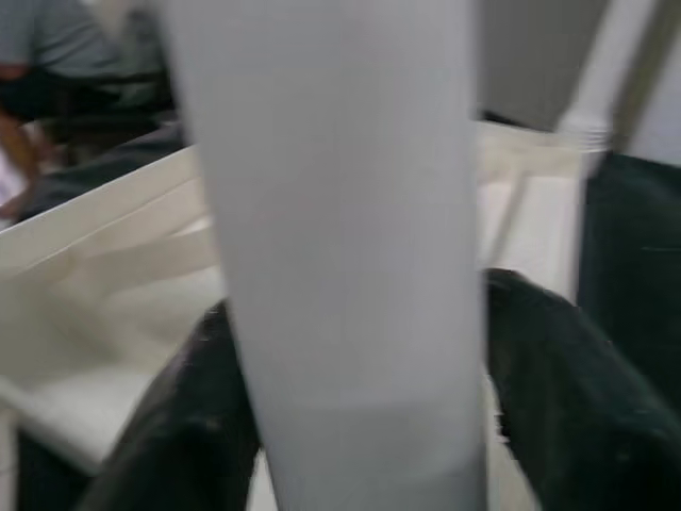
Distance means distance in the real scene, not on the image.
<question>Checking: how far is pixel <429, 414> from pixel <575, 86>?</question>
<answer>~42.8cm.</answer>
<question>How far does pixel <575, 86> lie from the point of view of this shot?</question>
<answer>~39.6cm.</answer>
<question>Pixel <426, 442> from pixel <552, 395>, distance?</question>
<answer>~1.9cm.</answer>
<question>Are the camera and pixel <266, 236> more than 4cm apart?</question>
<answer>Yes.</answer>
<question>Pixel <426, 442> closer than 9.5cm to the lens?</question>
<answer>Yes.</answer>
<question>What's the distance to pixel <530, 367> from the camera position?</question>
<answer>~6.7cm.</answer>
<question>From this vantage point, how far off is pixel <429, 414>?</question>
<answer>~6.2cm.</answer>
